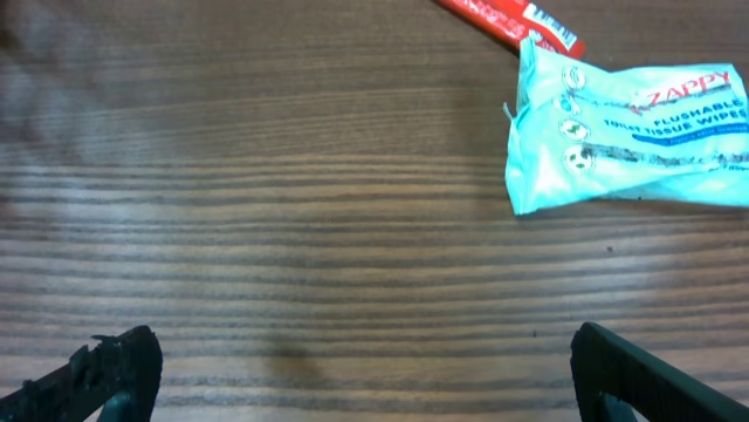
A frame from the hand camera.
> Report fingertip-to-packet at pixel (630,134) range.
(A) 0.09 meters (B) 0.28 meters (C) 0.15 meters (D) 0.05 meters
C
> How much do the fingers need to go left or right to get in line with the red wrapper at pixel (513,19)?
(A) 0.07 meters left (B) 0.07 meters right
B
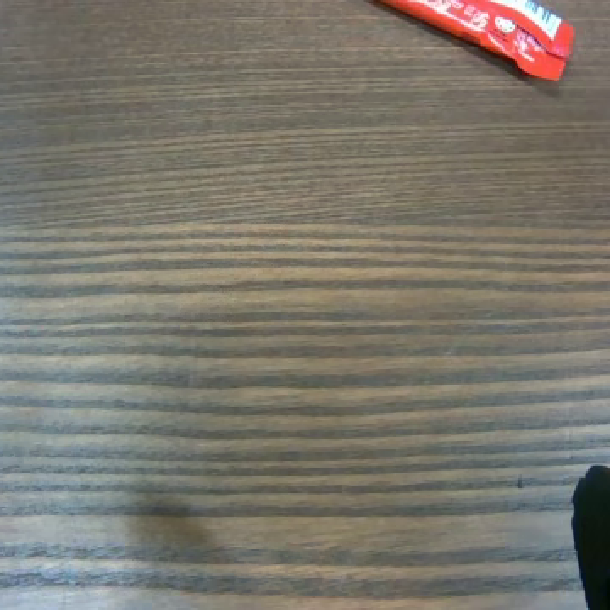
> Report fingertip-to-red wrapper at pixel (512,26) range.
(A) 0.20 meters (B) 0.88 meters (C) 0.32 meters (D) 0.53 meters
A
